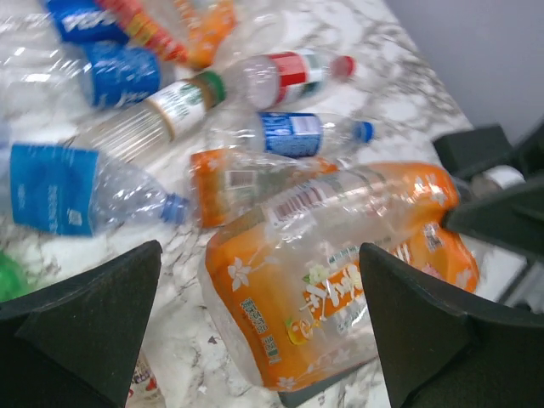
Would light from a torch held at the blue-labelled bottle at (284, 133) have to travel left or right across the picture to reach the green bottle at (14, 286)? left
Rotating the picture 90 degrees counterclockwise, which would sit farther right, the white cap at (505, 176) or the green bottle at (14, 286)? the green bottle
In standard image pixel coordinates, would the check x(the white cap at (505, 176)) < x(the blue-labelled bottle at (284, 133)) pass? no
To check whether a tray fits between them, you run a ruler from the green bottle at (14, 286) toward the white cap at (505, 176). Which way in the picture does it point, right or left? right
If you swept your eyes up from the bottom edge of the picture, which of the white cap at (505, 176) or the green bottle at (14, 286) would you come to first? the green bottle
If the camera moved only as far as the white cap at (505, 176) is away, would it still fall short of the blue-labelled bottle at (284, 133)? yes
